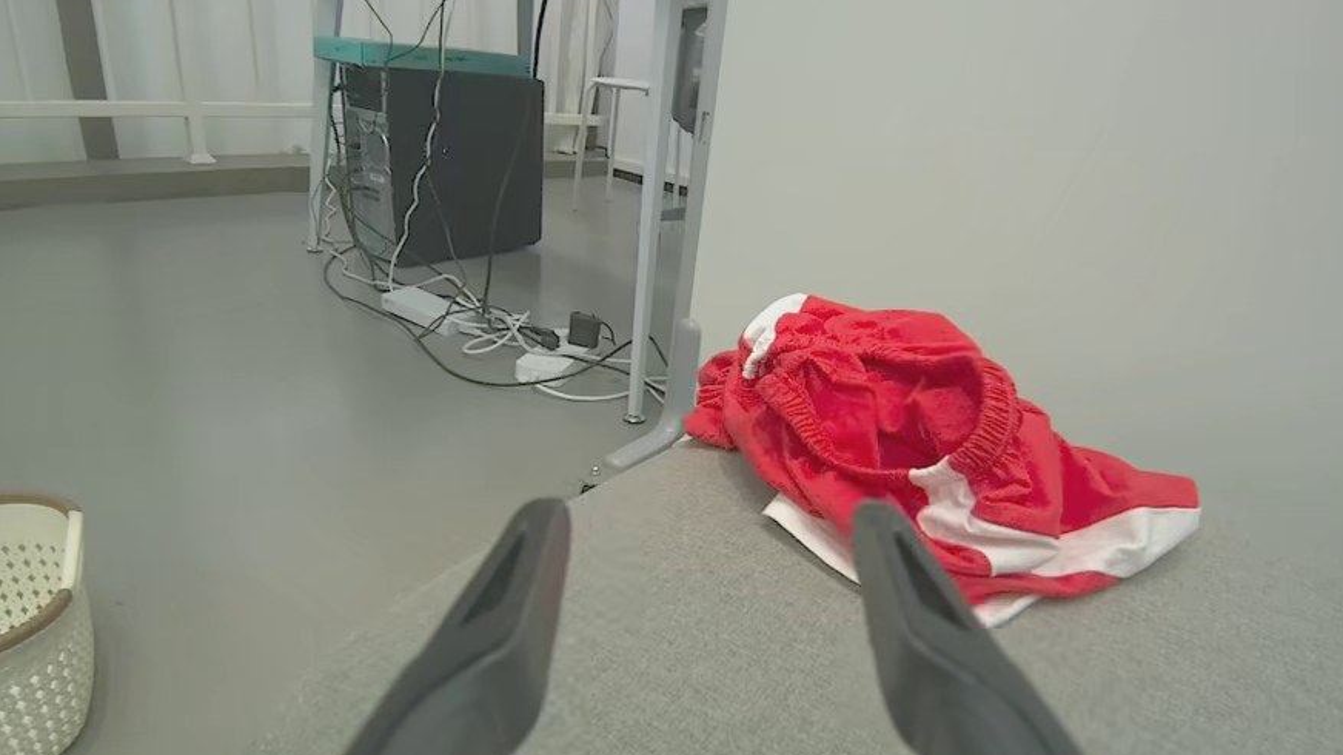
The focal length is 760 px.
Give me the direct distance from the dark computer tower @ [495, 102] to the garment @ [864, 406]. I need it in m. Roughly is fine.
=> It comes to 1.78 metres.
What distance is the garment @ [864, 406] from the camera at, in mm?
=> I'd say 377 millimetres.
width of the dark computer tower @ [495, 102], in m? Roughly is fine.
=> 0.46 metres, roughly.
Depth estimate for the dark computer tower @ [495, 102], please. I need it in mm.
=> 1796 millimetres or so.
